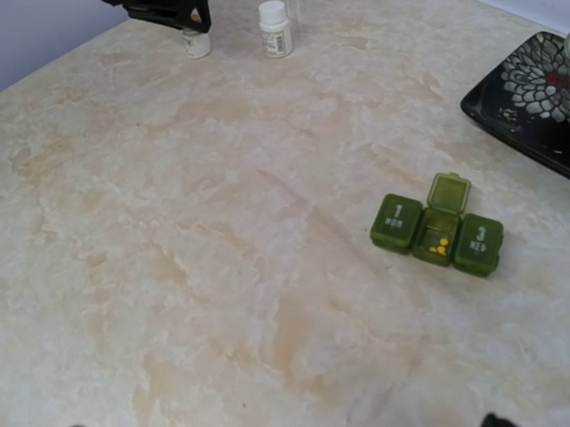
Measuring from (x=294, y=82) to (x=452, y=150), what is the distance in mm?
185

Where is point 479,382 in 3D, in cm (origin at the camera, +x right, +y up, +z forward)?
(12.2, -10.4, 25.6)

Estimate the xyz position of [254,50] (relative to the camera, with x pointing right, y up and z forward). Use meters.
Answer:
(-0.032, 0.196, 0.527)

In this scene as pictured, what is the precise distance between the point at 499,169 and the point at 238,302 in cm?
24.1

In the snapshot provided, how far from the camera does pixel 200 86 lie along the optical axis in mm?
492

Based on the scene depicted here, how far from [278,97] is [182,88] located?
0.381 feet

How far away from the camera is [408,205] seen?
1.047ft

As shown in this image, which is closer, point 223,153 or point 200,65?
point 223,153

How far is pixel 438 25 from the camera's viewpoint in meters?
0.517

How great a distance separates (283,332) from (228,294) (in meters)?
0.051

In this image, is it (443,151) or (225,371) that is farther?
(443,151)

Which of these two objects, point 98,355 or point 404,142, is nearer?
point 98,355

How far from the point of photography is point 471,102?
0.382m

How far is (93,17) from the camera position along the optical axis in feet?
2.096

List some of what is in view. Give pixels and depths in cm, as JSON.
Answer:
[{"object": "containers", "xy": [436, 227], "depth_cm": 32.1}]

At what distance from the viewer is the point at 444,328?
28.2 cm

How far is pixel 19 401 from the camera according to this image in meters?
0.284

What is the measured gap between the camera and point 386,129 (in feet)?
1.340
